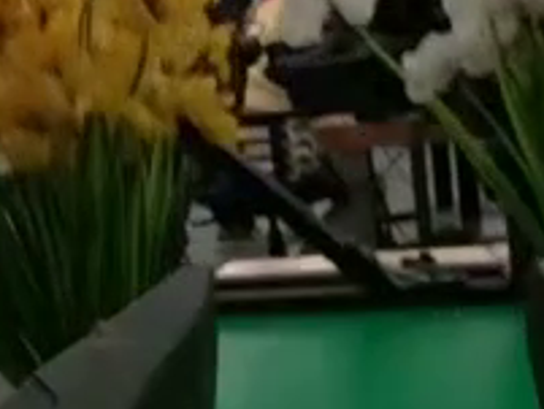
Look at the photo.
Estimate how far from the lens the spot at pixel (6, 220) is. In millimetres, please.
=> 299 mm
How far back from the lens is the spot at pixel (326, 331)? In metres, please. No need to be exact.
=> 0.76 m
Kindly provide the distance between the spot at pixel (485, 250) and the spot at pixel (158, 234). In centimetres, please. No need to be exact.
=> 60 cm
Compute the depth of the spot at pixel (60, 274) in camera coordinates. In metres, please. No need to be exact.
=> 0.31 m
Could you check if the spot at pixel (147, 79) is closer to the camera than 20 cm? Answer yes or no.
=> no
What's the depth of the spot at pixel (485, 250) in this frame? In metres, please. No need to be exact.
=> 0.87 m
